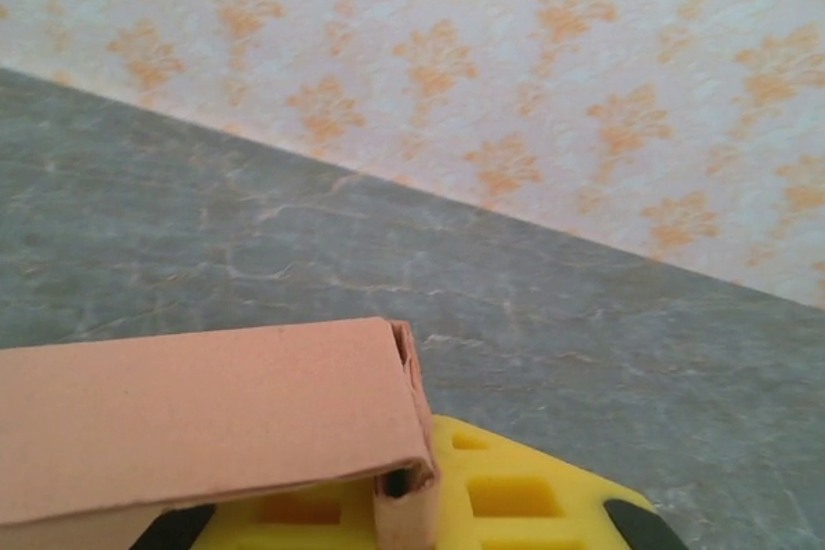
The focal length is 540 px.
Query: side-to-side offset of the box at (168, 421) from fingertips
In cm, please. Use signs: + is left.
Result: 2.7
